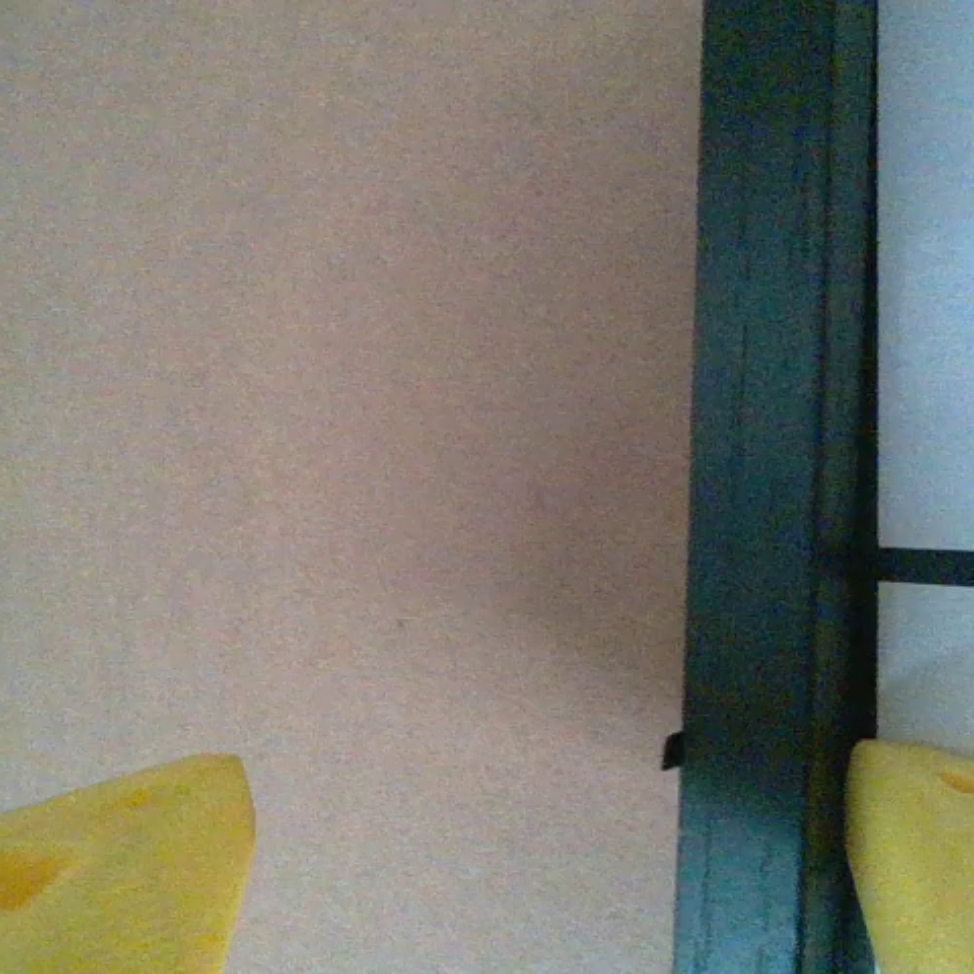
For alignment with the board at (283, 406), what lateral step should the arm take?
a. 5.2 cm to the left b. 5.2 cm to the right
a
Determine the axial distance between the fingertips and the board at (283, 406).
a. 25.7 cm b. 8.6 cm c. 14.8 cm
b
